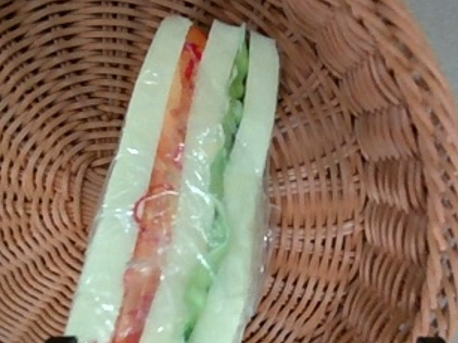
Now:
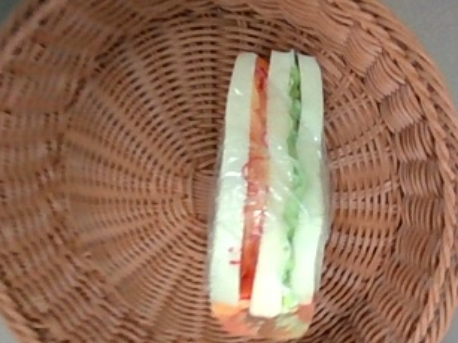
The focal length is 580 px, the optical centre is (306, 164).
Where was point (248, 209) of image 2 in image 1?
[133, 272]
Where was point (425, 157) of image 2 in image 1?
[408, 208]
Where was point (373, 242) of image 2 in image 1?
[317, 295]
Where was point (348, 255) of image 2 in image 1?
[281, 308]
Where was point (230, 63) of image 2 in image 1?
[153, 27]
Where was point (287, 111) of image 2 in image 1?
[219, 118]
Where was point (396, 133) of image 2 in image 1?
[370, 162]
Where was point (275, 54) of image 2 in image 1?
[218, 26]
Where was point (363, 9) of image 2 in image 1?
out of view
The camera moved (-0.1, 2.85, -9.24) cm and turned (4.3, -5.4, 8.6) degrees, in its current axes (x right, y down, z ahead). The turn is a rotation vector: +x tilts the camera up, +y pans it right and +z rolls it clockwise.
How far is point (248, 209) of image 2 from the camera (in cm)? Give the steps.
Same point in image 1: (133, 272)
Lens distortion: small
Without the rotation = (133, 272) rotated by (-4.3, 5.4, -8.6) degrees = (209, 335)
Disparity in y = 335 - 209 = 126 px
Pixels from centre = 335 - 164 = 171 px
Depth = (focal length · move down - pixels from centre · move ahead) / disparity = (580 · 2.85 - 171 · (-9.24)) / 126 = (1653 - (-1580.04)) / 126 = 3233.04 / 126 = 25.7 cm
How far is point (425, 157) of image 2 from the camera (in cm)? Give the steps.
Same point in image 1: (408, 208)
Lens distortion: small
Without the rotation = (408, 208) rotated by (-4.3, 5.4, -8.6) degrees = (475, 233)
Disparity in y = 233 - 157 = 76 px
Pixels from centre = 233 - 164 = 69 px
Depth = (focal length · move down - pixels from centre · move ahead) / disparity = (580 · 2.85 - 69 · (-9.24)) / 76 = (1653 - (-637.56)) / 76 = 2290.56 / 76 = 30.1 cm
